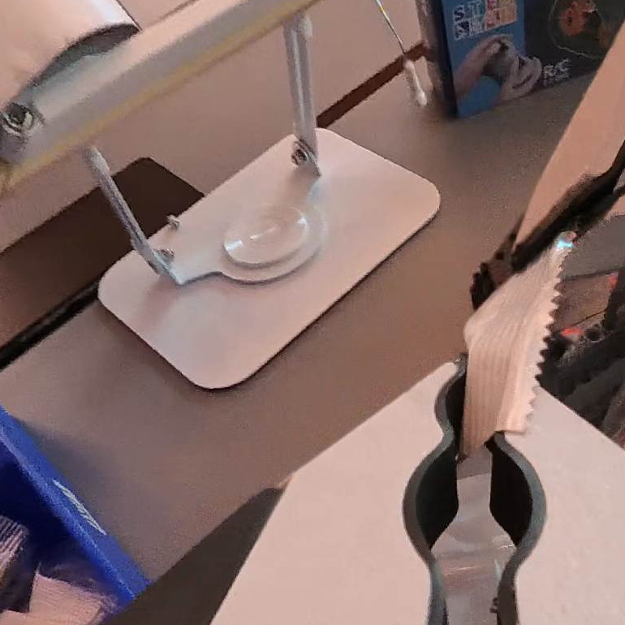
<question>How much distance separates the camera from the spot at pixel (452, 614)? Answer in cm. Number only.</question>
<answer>29.8</answer>
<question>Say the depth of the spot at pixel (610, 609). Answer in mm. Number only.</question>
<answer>64</answer>
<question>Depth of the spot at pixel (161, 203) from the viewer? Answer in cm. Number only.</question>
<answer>59.7</answer>
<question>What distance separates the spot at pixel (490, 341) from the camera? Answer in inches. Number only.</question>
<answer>4.7</answer>
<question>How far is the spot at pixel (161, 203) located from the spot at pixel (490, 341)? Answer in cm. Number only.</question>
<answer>50.4</answer>
